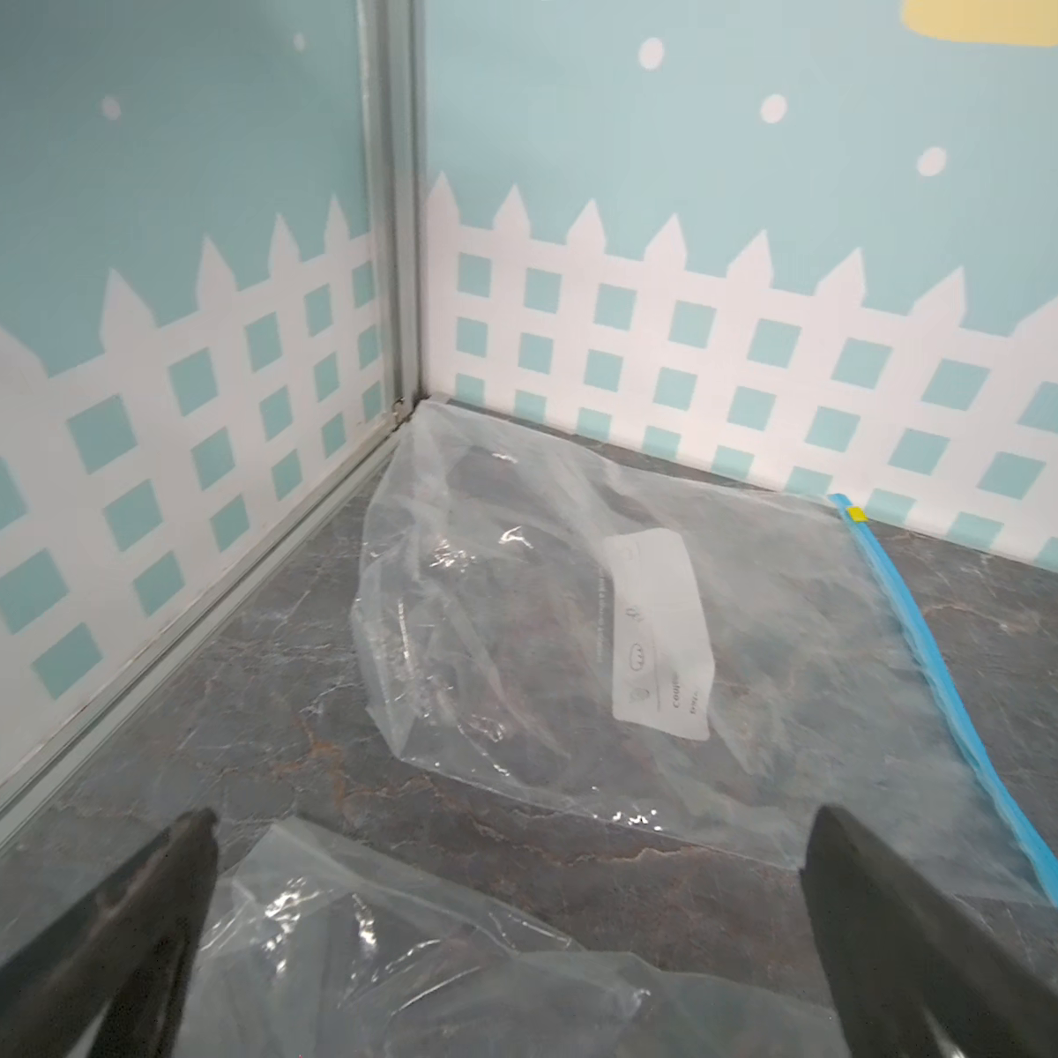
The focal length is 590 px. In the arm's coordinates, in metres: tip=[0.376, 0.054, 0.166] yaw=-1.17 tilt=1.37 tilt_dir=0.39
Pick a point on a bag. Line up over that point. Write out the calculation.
Bag: at (637, 651)
Where the gripper would land: below the image
Error right in the image ~ 0.083 m
Error up in the image ~ 0.168 m
Image right, in the arm's axes = (cos(yaw), sin(yaw)) = (cos(-1.17), sin(-1.17)) = (0.390, -0.921)
Image up, in the arm's axes = (-sin(yaw), cos(yaw)) = (0.921, 0.390)
Move = error right * image right + error up * image up = 0.083 * (0.390, -0.921) + 0.168 * (0.921, 0.390) = (0.187, -0.011) m
Target = tip + move = (0.376, 0.054) + (0.187, -0.011) = (0.563, 0.043) m
Distance to move = sqrt(0.187**2 + (-0.011)**2) = 0.187 m
Lined up already (within 0.02 m)? 0.187 >= 0.02, so no
